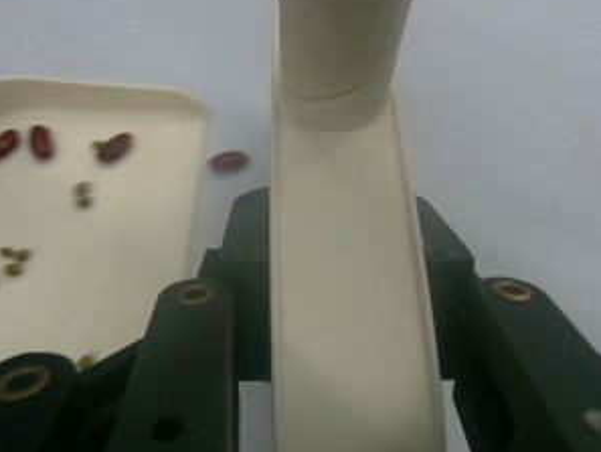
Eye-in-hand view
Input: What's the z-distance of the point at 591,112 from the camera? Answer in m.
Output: 0.210 m.
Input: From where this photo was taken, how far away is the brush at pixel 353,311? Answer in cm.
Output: 7.3 cm or so.
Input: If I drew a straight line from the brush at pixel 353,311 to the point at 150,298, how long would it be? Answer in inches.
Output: It's about 4.2 in.
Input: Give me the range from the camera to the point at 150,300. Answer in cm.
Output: I'd say 15.8 cm.
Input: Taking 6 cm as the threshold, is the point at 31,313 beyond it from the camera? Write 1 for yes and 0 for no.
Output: 1
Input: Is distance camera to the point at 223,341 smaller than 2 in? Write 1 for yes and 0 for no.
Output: 0
